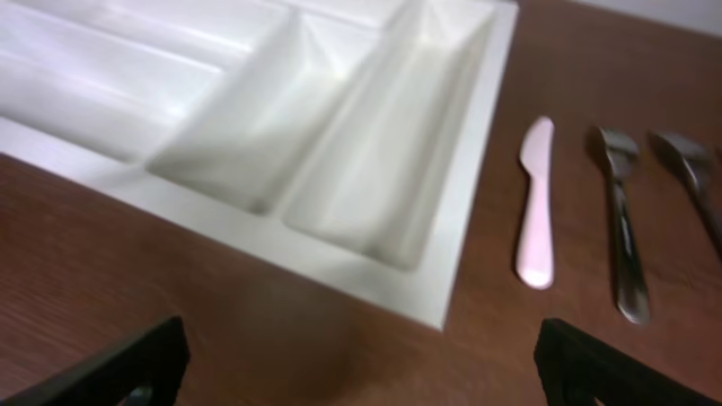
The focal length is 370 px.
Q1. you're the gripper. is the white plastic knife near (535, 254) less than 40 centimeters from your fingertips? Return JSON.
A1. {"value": true}

